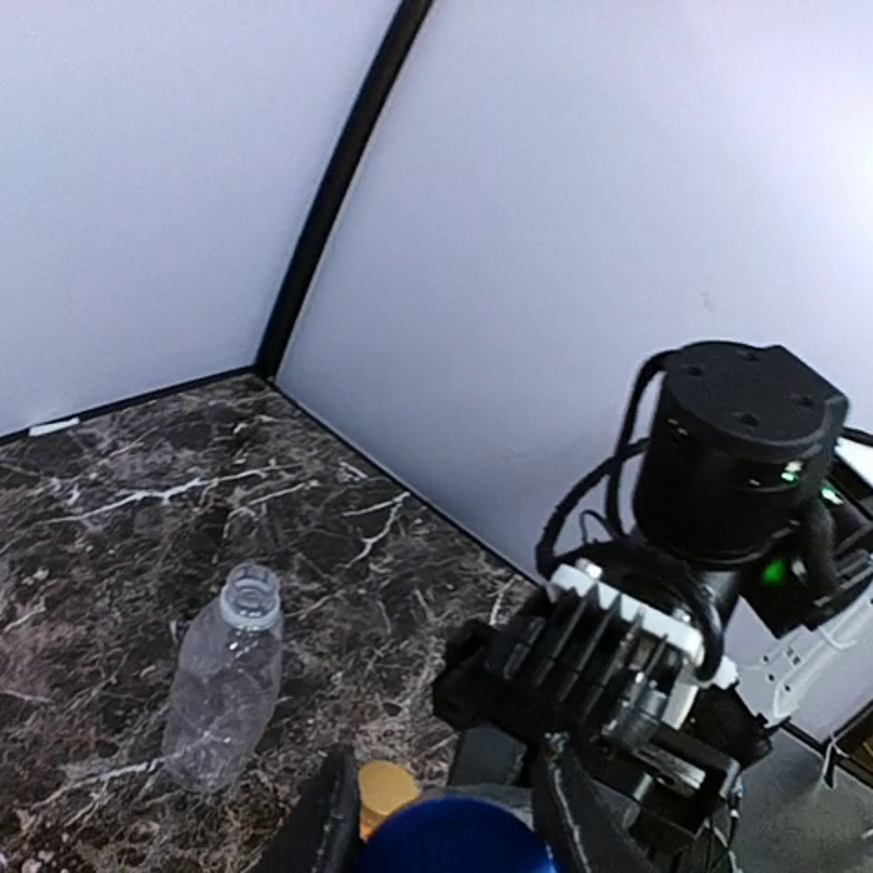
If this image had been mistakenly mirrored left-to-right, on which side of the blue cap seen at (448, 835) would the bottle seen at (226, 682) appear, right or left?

Right

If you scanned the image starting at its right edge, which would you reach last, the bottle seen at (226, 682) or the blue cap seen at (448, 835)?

The bottle

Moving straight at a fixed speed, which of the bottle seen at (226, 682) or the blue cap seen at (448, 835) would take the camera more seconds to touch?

The bottle

